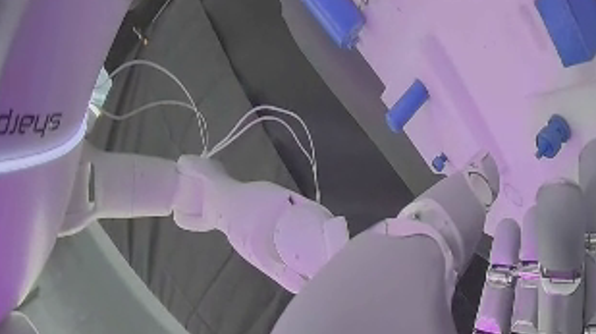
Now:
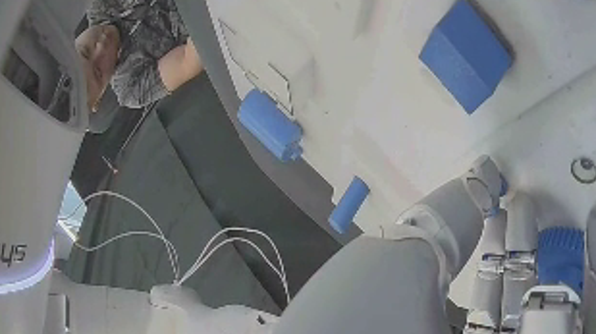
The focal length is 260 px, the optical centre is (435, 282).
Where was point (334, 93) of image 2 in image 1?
out of view
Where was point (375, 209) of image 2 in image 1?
[430, 120]
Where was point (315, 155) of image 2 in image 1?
[373, 48]
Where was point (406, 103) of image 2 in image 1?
[493, 28]
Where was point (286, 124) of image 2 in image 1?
[352, 11]
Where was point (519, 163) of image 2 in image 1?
[590, 124]
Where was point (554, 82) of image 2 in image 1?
out of view
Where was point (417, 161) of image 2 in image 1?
[488, 83]
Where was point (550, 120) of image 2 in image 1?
out of view
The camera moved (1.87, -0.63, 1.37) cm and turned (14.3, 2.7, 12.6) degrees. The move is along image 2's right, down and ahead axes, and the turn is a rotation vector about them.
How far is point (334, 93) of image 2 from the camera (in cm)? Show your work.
Same point in image 1: out of view, so can't triangulate
Depth by eye ≈ 14.7 cm
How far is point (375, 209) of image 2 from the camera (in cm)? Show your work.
Same point in image 1: (430, 120)
Lens distortion: too large to triangulate
Depth by eye ≈ 23.3 cm
